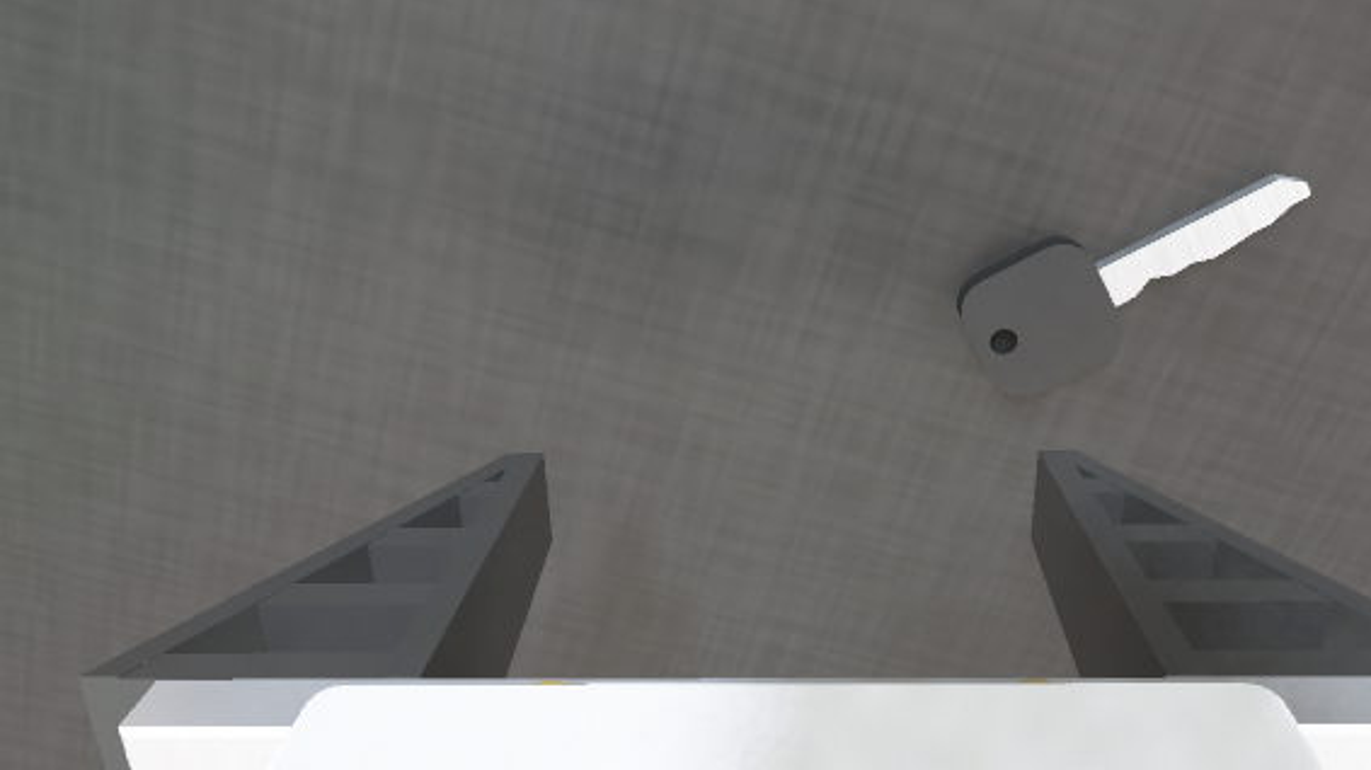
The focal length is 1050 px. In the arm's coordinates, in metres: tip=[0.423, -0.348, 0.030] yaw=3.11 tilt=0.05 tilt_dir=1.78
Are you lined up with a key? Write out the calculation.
Key: pixel (1086, 294)
Going straight down, the gripper lands at: (786, 363)
Error right in the picture ≈ 0.042 m
Error up in the picture ≈ 0.012 m
Picture right, in the arm's axes = (cos(yaw), sin(yaw)) = (cos(3.11), sin(3.11)) = (-1.000, 0.032)
Picture up, in the arm's axes = (-sin(yaw), cos(yaw)) = (-0.032, -1.000)
Move = error right · picture right + error up · picture up = 0.042 · (-1.000, 0.032) + 0.012 · (-0.032, -1.000) = (-0.042, -0.011) m
Goal = tip + move = (0.423, -0.348) + (-0.042, -0.011) = (0.381, -0.359) m
Distance to move = √((-0.042)² + (-0.011)²) = 0.043 m
Lined up (within 0.02 m)? 0.043 ≥ 0.02, so no
